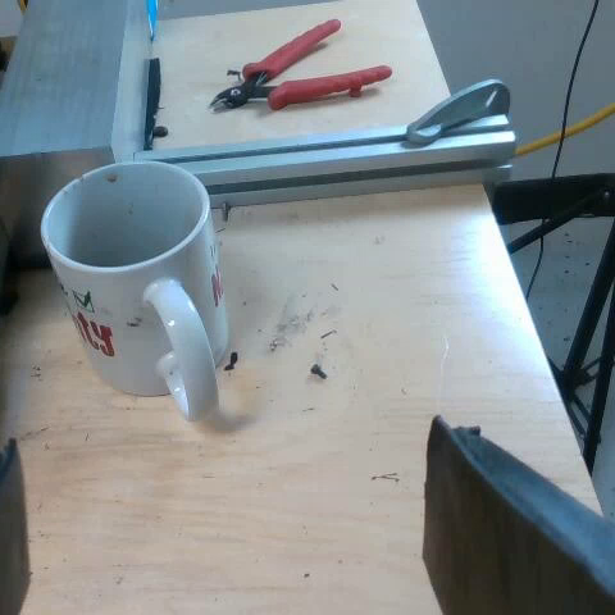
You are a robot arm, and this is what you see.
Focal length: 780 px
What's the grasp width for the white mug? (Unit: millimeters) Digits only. 78
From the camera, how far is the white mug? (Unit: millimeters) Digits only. 427
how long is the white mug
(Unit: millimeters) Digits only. 123
